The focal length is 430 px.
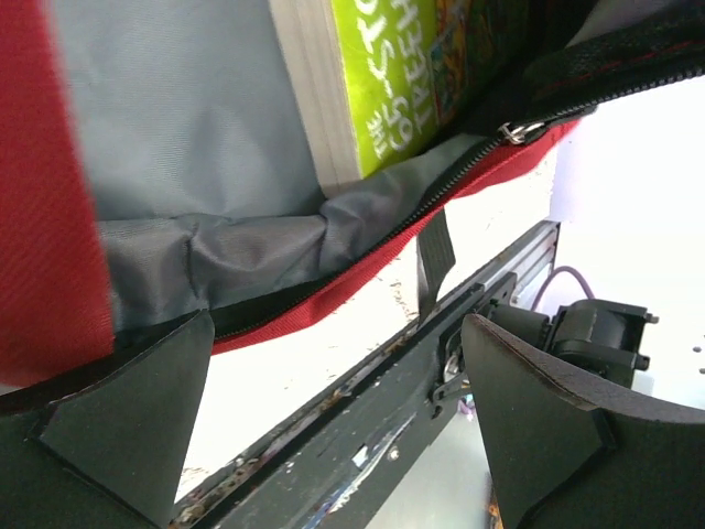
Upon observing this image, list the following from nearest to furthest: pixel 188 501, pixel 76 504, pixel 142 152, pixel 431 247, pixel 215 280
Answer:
pixel 76 504, pixel 142 152, pixel 215 280, pixel 188 501, pixel 431 247

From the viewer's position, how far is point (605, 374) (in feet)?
1.154

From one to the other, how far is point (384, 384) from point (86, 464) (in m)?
0.251

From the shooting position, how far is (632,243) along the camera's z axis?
24.55 inches

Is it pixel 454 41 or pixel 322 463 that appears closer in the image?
pixel 454 41

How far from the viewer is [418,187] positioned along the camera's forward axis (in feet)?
0.641

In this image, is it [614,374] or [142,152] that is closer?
[142,152]

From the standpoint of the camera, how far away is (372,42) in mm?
161

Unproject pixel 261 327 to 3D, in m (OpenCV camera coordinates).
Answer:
(-0.037, 0.023, 0.168)

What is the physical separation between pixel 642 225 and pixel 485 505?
19.72 inches

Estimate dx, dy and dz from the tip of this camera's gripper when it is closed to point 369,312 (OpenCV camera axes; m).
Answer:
(0.015, 0.008, 0.125)

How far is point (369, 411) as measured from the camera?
305 mm

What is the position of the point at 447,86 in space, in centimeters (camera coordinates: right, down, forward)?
(4.6, -9.3, 21.7)

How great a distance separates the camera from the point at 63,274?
0.099m

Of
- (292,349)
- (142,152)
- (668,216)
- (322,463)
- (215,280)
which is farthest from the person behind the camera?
(668,216)

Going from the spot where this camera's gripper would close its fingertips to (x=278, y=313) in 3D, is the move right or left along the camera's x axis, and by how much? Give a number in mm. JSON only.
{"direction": "left", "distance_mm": 27}

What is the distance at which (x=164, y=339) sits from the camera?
0.379 ft

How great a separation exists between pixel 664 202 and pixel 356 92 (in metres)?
0.597

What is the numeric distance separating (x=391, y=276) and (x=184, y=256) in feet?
0.540

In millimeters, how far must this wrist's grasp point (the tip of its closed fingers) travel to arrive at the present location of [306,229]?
46

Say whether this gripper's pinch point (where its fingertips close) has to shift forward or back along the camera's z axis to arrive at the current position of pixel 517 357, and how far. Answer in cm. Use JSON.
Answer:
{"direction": "back", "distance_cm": 4.7}

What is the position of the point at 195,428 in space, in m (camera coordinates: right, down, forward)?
(-0.067, 0.066, 0.178)

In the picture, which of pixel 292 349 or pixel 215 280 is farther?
pixel 292 349

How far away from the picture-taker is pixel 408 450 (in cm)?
37.3

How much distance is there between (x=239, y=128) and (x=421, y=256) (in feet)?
0.631

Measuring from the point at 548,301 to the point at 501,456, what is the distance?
0.678 metres

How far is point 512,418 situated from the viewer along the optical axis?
103 millimetres
